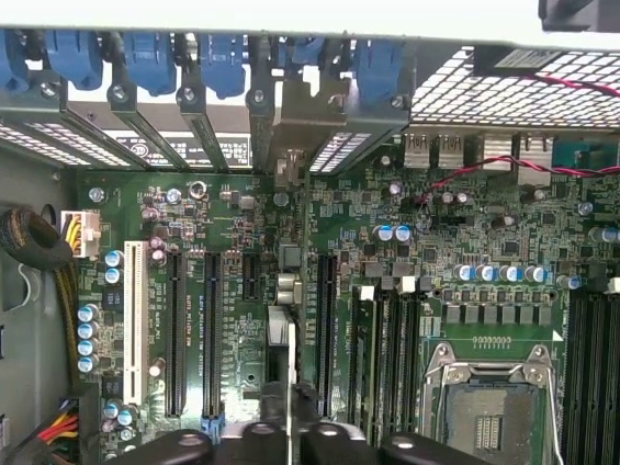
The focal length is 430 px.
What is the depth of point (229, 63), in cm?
11.3
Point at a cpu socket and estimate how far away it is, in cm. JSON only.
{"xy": [488, 416], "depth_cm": 24.2}
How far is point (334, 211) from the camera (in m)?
0.237
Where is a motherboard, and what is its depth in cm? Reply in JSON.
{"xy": [236, 278], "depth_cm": 23.7}
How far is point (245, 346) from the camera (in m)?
0.239
